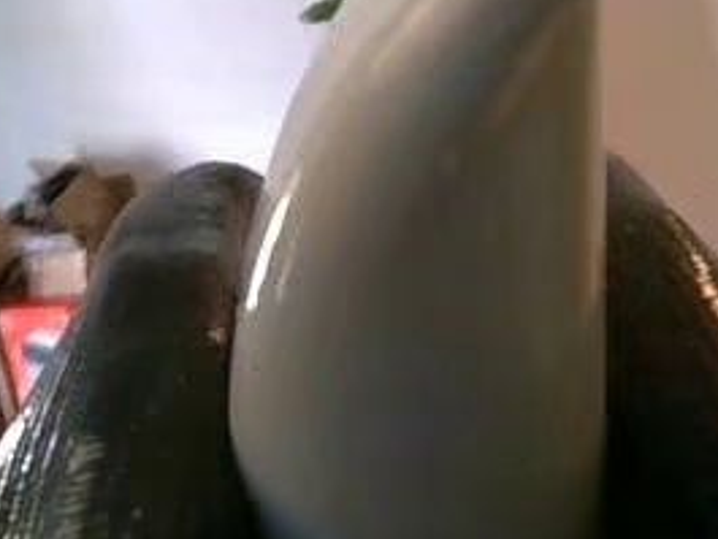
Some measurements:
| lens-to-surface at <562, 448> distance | 60 millimetres |
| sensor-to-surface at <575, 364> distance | 59 millimetres |
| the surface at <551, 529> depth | 61 millimetres |
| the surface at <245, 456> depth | 59 millimetres |
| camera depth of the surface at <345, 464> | 59 millimetres |
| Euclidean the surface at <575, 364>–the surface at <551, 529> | 9 millimetres |
